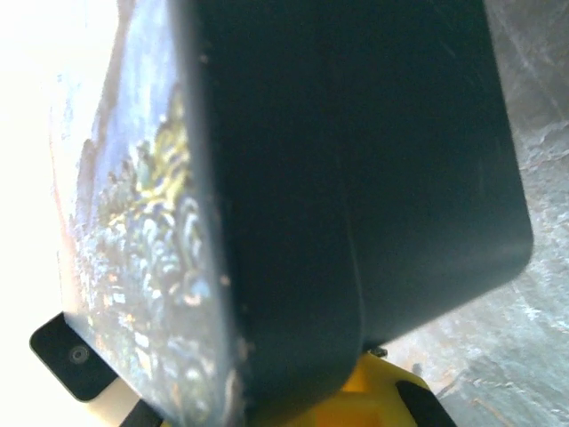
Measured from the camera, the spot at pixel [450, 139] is 69 millimetres away.
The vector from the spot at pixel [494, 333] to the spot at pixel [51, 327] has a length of 206 millimetres.
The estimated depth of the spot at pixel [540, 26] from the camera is 81 millimetres.
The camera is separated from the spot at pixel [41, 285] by 641 millimetres.
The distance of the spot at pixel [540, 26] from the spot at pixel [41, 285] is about 785 millimetres.
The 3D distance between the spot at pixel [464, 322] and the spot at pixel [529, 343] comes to 51 millimetres.
